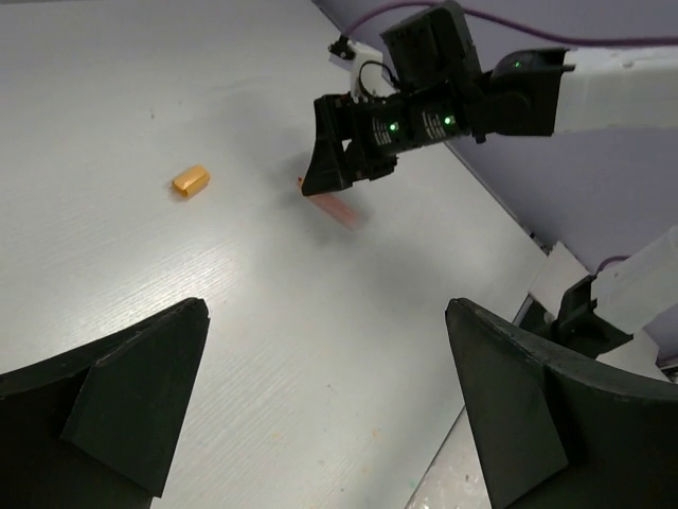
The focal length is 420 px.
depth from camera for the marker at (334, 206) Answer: Maybe 55.4 cm.
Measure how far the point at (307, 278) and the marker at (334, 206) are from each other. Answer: 12.1 cm
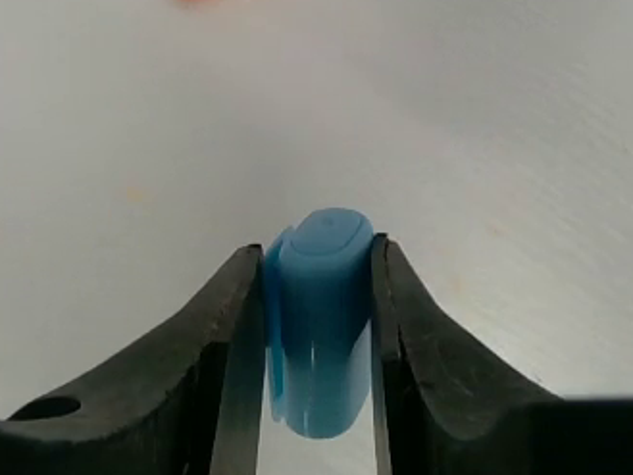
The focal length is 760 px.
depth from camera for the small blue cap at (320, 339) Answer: Maybe 13.8 cm.
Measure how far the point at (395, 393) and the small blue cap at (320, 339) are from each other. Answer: 5.7 cm
